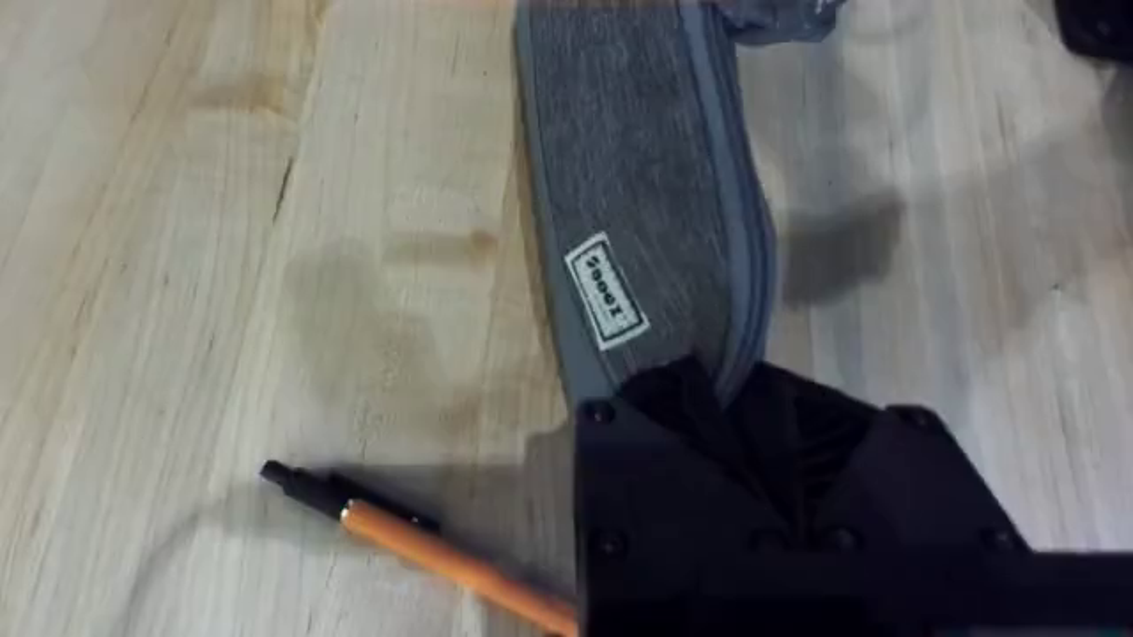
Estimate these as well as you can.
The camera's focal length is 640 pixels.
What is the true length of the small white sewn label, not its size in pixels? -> 1.4 inches
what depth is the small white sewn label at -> 8.7 inches
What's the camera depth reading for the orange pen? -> 8.7 inches
